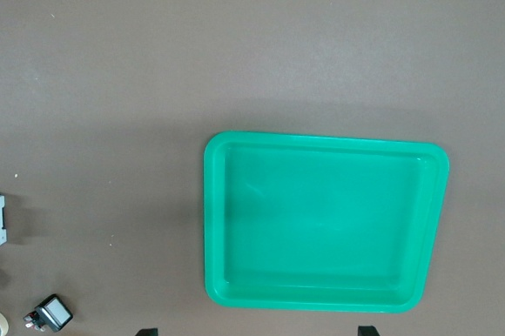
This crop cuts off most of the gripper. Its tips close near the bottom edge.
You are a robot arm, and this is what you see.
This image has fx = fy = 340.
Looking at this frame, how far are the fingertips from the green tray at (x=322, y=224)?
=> 0.348 m away.
